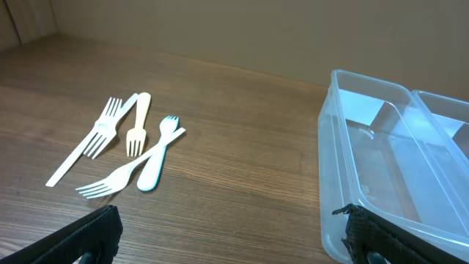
> If the gripper moves 0.36m in the direction it points, is it still short of the fork at (111,184), or not?
No.
> To grab the container at (391,171), do I steer left or right?
Right.
> Does the fork at (111,184) appear on the left or right relative to the tool tip?
Left.
> Tell me whether the jaws would still fall short of the container at (391,171) once pushed 0.13m along their axis.
Yes.
